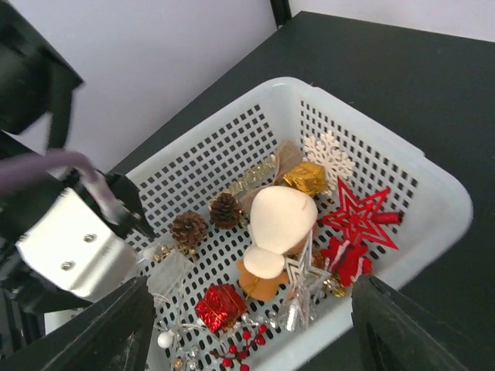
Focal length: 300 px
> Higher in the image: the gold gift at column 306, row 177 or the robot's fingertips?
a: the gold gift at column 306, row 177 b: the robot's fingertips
a
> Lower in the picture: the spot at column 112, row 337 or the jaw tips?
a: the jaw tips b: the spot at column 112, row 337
b
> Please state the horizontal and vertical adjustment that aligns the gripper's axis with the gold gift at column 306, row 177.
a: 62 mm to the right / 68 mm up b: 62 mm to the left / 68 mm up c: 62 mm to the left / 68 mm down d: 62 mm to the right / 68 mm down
d
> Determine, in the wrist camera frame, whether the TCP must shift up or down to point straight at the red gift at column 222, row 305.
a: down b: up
a
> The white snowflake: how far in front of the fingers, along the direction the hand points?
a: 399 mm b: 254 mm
b
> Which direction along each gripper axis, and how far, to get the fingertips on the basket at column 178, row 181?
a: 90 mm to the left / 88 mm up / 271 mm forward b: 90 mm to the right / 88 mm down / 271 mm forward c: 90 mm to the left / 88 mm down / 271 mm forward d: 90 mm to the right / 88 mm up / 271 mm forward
c
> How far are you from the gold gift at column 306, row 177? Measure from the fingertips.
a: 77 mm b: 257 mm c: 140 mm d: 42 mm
b
